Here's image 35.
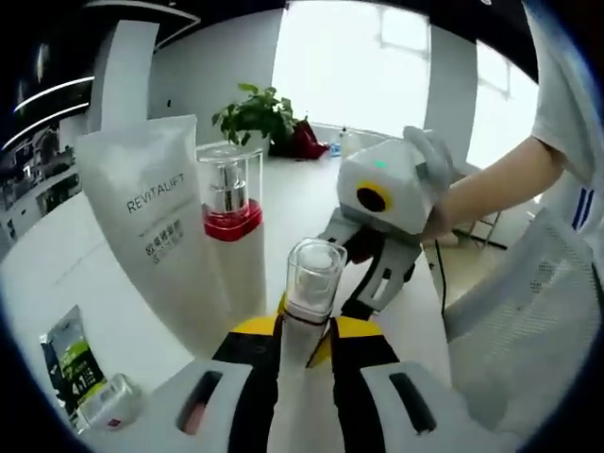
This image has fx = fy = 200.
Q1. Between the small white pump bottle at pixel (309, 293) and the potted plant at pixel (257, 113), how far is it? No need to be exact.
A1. around 796 millimetres

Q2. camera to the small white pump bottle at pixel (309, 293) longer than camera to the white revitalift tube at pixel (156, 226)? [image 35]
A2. yes

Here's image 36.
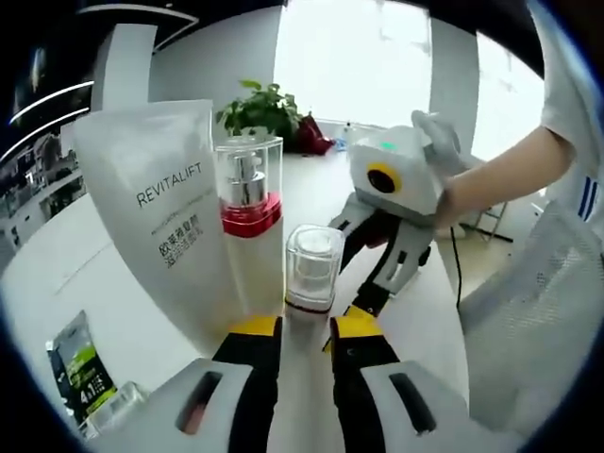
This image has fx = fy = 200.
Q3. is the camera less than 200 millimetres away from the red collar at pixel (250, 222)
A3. yes

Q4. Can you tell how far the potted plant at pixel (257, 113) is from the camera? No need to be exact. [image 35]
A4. around 698 millimetres

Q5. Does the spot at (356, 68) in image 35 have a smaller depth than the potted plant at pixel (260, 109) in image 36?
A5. no

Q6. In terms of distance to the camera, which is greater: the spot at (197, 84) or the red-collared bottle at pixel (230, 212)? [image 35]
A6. the spot at (197, 84)

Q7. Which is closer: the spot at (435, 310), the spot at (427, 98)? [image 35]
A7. the spot at (435, 310)

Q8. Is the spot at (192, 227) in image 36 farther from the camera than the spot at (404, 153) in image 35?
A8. no

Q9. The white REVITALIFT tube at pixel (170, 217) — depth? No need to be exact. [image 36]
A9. around 55 millimetres

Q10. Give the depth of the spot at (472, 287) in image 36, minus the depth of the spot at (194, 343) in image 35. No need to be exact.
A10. 1099 millimetres

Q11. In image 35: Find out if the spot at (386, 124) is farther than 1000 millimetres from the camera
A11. yes

